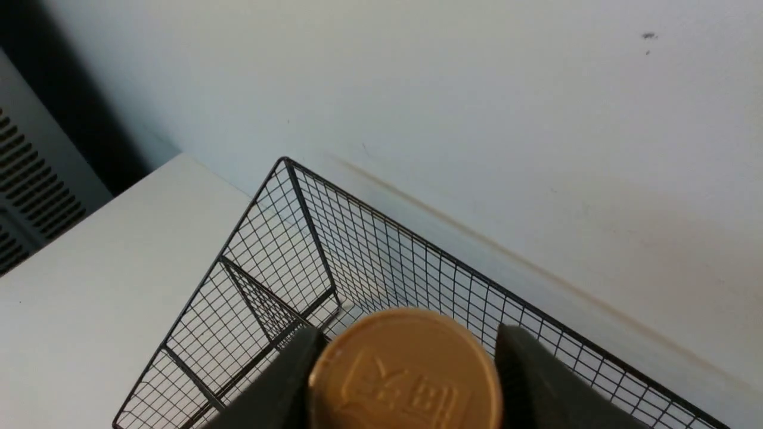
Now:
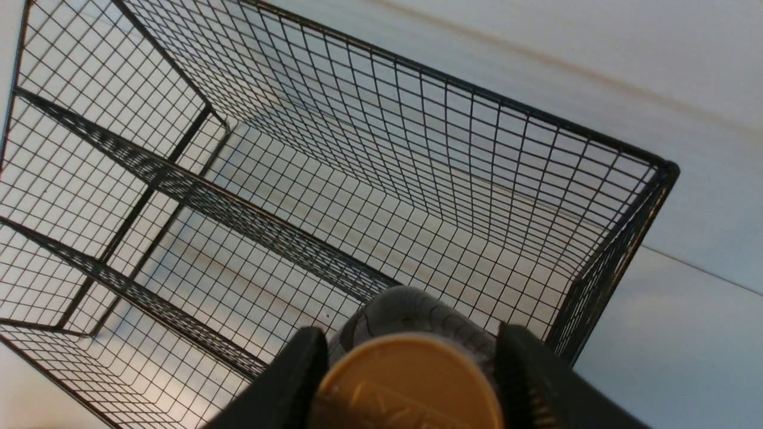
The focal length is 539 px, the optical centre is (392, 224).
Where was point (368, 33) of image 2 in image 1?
[491, 270]
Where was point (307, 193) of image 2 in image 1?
hidden
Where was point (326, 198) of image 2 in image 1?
hidden
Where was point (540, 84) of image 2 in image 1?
[626, 339]
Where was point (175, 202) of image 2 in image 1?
hidden
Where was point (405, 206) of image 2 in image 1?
hidden
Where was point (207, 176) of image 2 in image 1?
hidden
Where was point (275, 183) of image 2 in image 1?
hidden
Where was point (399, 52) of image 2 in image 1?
[512, 288]
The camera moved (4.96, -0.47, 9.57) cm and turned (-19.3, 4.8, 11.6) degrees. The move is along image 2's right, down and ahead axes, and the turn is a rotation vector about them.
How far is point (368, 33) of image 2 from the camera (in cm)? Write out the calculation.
In image 1: (491, 270)
Lens distortion: small
Without the rotation = (491, 270) rotated by (19.3, -4.8, -11.6) degrees = (436, 70)
Disparity in x = 436 - 368 = 68 px
Pixels from centre = 436 - 392 = 44 px
Depth = (focal length * move right - pixels from centre * move ahead) / disparity = (539 * 4.96 - 44 * 9.57) / 68 = (2673.44 - 421.08) / 68 = 2252.36 / 68 = 33.1 cm
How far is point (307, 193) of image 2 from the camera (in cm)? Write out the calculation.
In image 1: hidden, so can't triangulate
Depth ~ 47.2 cm
